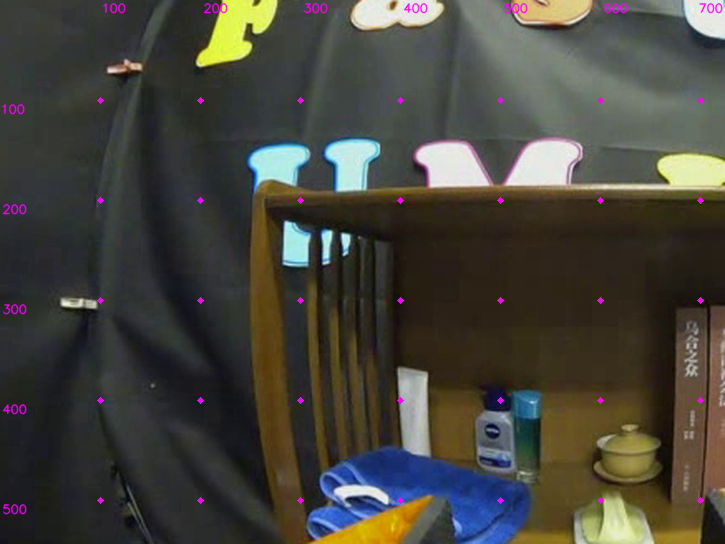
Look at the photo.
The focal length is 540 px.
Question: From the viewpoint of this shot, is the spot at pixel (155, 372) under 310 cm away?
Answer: yes

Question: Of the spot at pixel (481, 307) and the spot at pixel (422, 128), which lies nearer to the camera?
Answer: spot at pixel (481, 307)

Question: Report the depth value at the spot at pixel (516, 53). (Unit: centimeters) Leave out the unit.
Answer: 113.8

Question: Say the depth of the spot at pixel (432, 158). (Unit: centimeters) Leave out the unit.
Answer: 116.6

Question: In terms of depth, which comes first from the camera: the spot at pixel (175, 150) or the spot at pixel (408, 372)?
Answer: spot at pixel (408, 372)

